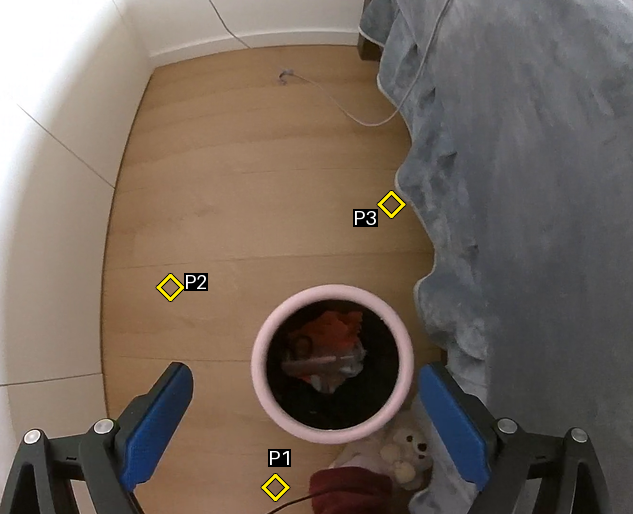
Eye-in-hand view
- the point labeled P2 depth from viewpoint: 514 mm
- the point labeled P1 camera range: 424 mm
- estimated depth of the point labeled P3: 571 mm
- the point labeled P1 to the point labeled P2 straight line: 439 mm
